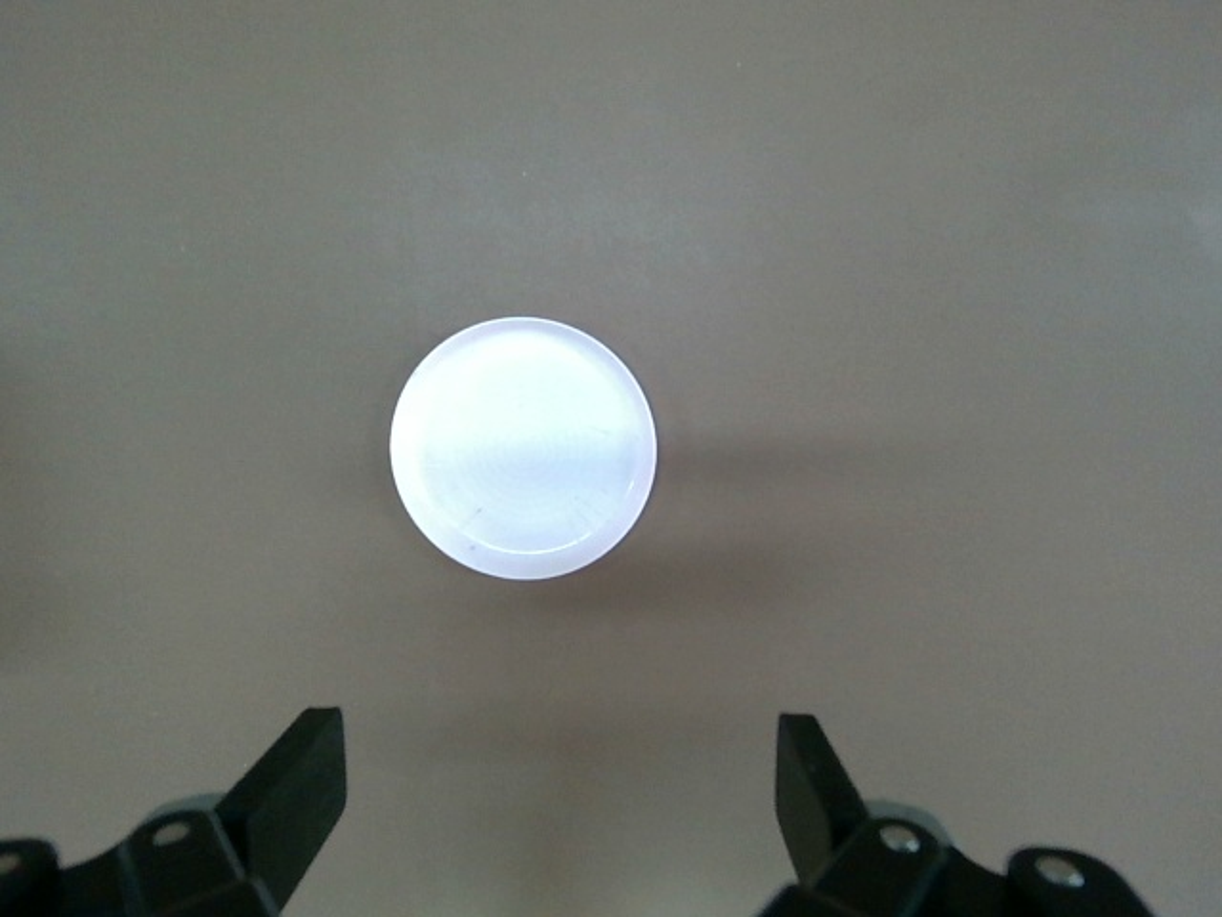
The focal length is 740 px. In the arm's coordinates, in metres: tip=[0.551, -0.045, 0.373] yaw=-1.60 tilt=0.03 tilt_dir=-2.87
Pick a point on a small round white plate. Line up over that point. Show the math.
Small round white plate: pixel (524, 440)
Going straight down, the gripper lands at: (590, 469)
Offset right in the image: about -0.048 m
Offset up in the image: about 0.022 m
Image right, in the arm's axes = (cos(yaw), sin(yaw)) = (cos(-1.60), sin(-1.60)) = (-0.029, -1.000)
Image up, in the arm's axes = (-sin(yaw), cos(yaw)) = (1.000, -0.029)
Move = offset right * image right + offset up * image up = -0.048 * (-0.029, -1.000) + 0.022 * (1.000, -0.029) = (0.023, 0.047) m
Goal = tip + move = (0.551, -0.045) + (0.023, 0.047) = (0.574, 0.002) m
Length of the move = sqrt(0.023^2 + 0.047^2) = 0.052 m
Lined up before the move (within 0.02 m)? 0.052 >= 0.02, so no
